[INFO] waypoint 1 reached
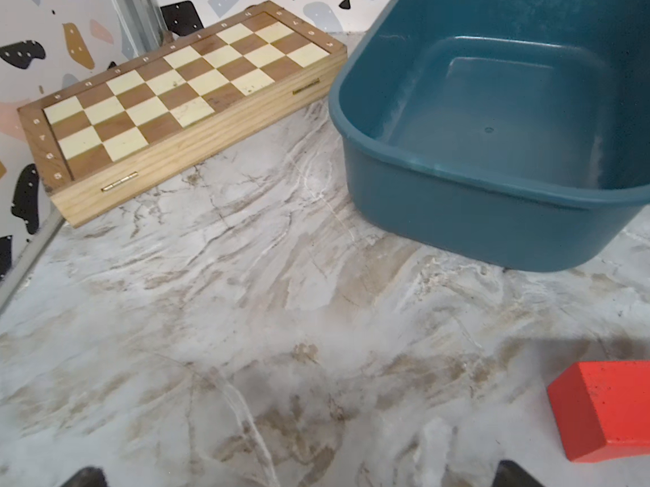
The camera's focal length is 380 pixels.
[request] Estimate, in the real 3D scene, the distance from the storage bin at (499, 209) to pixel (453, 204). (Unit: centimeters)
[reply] 2.0
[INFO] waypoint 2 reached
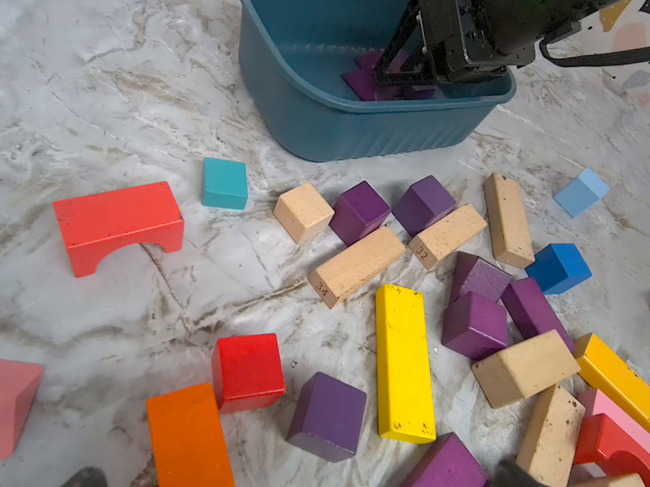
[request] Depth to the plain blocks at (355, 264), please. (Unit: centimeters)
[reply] 25.0
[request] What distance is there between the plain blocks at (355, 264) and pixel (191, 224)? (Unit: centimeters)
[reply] 10.8
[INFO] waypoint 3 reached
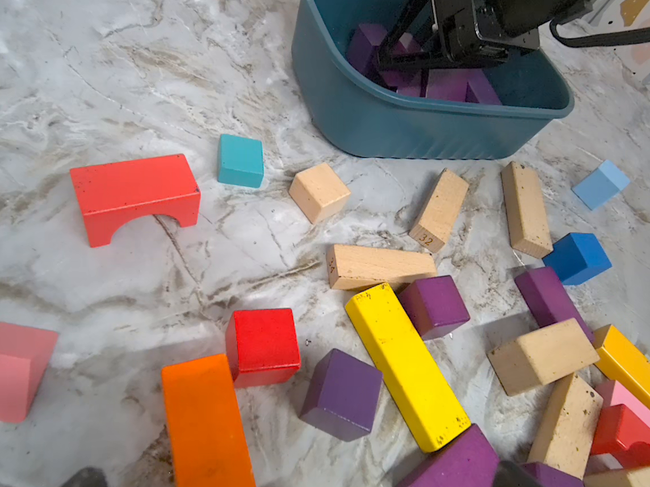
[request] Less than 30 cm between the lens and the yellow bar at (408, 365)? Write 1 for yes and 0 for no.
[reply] 1
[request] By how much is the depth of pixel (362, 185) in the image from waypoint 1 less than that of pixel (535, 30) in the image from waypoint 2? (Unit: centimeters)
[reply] 4.3
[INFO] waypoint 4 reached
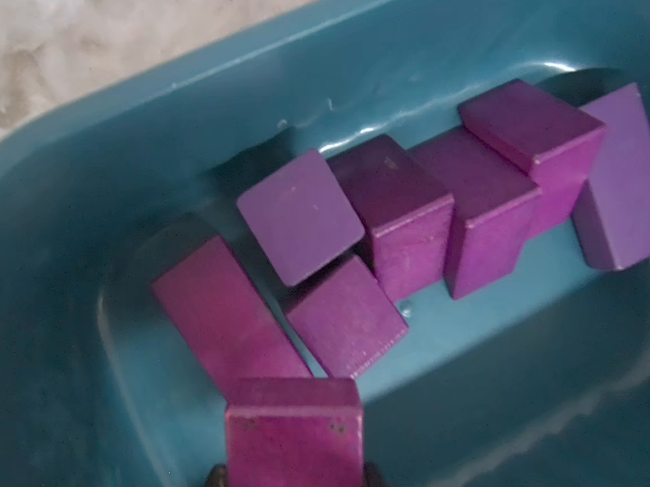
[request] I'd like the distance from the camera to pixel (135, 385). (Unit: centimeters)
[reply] 12.7
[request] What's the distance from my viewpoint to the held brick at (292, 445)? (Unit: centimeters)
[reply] 7.5
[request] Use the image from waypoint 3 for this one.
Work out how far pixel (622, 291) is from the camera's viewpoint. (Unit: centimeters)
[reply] 34.9
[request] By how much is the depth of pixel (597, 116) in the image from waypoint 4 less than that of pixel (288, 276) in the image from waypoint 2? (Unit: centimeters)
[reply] 10.4
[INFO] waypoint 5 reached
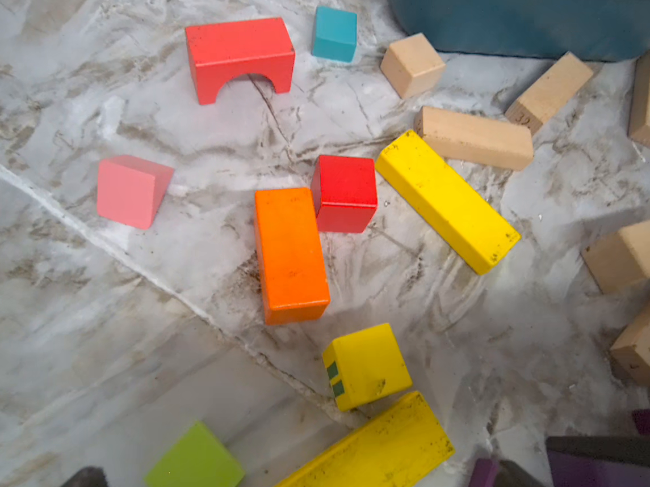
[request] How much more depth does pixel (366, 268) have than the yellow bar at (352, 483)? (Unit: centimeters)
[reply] 5.6
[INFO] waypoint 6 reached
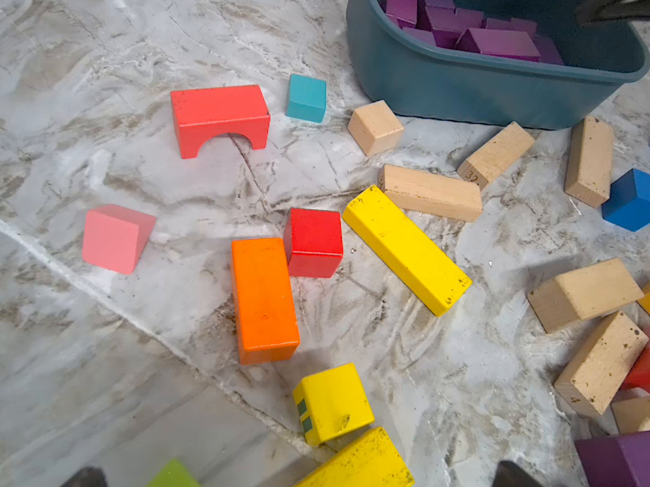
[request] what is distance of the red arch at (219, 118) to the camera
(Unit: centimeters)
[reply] 23.3
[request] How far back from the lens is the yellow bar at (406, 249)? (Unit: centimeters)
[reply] 24.3
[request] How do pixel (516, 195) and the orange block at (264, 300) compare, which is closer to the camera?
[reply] orange block at (264, 300)
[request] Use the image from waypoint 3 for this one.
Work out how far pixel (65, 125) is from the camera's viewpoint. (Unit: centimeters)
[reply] 22.8
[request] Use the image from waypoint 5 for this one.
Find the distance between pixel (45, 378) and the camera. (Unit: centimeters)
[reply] 15.8
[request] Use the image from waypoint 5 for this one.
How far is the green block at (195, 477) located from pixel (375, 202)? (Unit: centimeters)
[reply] 14.0
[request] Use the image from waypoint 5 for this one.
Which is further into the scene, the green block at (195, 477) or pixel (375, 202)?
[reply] pixel (375, 202)
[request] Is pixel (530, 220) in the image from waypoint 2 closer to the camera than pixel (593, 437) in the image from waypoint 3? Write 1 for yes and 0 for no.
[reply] 0
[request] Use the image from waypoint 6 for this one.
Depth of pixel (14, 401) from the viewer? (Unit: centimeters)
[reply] 16.4
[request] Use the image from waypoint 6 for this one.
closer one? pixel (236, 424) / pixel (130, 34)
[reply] pixel (236, 424)
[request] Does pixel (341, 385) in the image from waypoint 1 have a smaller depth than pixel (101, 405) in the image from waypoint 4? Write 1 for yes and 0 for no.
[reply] 0
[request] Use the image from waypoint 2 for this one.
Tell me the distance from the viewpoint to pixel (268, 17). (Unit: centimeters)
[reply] 34.5
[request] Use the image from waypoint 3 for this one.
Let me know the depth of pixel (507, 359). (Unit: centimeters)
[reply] 24.5
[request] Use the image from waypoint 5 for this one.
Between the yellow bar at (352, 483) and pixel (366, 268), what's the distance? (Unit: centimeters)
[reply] 9.9
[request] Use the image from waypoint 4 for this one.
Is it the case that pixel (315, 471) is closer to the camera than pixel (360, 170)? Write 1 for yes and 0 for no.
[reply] 1
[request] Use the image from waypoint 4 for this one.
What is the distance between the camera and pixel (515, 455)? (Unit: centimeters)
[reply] 15.3
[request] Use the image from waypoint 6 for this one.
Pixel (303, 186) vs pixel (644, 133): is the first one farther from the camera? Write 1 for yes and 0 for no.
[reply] 0
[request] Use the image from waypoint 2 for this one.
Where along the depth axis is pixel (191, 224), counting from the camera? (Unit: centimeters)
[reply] 23.8
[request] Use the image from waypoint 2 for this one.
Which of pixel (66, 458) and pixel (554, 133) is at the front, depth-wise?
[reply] pixel (66, 458)
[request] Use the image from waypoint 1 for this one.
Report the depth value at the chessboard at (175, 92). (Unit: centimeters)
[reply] 28.7
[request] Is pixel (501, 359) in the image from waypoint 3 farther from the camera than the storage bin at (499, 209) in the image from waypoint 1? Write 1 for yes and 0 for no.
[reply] 1
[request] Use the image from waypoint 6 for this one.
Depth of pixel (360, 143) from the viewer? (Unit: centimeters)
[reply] 28.9
